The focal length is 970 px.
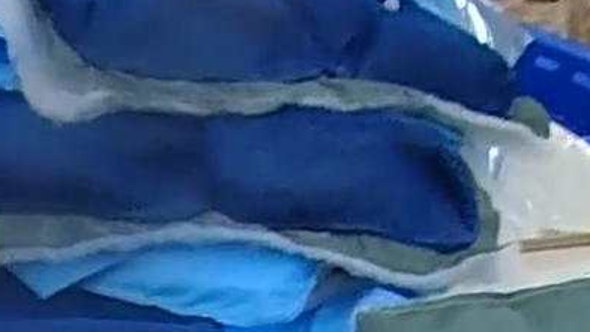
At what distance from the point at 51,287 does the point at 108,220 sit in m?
0.042

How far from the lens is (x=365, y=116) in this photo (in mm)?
519

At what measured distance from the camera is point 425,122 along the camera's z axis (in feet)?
1.796

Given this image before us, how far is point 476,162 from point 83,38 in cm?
25.3

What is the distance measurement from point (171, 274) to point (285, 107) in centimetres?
10.8

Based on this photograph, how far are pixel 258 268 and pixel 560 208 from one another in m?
0.309

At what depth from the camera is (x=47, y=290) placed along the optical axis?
0.456 metres

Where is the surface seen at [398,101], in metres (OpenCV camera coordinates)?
(0.056, -0.035, 0.533)

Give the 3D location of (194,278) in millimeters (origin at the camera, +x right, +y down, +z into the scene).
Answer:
(-46, 52, 448)

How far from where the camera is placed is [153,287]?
0.452 m

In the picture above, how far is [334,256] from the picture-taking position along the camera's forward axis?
0.464 metres

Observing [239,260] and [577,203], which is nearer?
[239,260]

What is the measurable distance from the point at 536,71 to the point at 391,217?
1322 mm

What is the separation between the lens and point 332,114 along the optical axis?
1.671ft

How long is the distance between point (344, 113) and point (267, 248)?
0.095 meters

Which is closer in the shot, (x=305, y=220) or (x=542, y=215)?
(x=305, y=220)

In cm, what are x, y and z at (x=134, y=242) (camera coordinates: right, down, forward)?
(-7.5, 3.6, 45.0)

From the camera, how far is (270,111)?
1.639 feet

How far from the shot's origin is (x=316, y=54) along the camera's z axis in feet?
1.810

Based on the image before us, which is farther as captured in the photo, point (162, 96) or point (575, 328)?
point (162, 96)

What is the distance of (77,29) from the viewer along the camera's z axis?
0.501 metres

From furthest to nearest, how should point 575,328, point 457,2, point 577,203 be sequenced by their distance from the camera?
point 457,2, point 577,203, point 575,328

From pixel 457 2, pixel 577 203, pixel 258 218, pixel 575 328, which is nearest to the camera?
pixel 575 328
